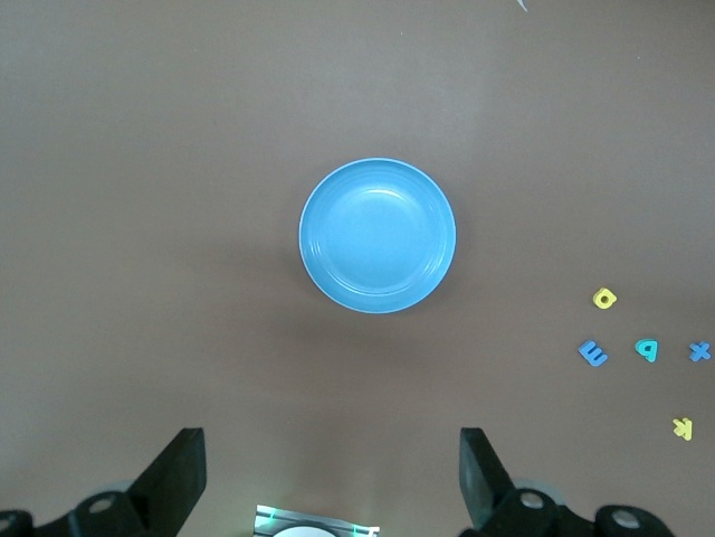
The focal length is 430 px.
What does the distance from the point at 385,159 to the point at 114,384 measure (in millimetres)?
501

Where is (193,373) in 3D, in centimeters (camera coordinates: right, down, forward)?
(-24.0, 14.3, 61.9)

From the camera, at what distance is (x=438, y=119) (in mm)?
534

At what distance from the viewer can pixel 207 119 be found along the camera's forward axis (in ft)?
1.764

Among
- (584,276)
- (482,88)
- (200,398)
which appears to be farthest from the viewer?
(200,398)

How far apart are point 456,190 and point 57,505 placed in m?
0.770

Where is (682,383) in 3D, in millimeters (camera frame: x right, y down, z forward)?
(457, 156, 611)

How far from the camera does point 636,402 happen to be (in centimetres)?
61.9

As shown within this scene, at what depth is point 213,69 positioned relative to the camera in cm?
52.4

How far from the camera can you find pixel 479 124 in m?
0.534

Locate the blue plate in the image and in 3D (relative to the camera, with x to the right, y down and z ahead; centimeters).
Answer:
(379, 235), at (2.4, -4.9, 56.1)

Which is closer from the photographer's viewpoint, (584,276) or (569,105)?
(569,105)

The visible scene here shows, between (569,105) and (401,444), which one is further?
(401,444)

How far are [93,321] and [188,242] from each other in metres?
0.185

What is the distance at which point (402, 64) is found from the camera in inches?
20.47

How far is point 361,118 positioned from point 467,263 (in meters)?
0.231

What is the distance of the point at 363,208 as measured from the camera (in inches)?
21.81

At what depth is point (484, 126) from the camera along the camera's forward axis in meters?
0.535
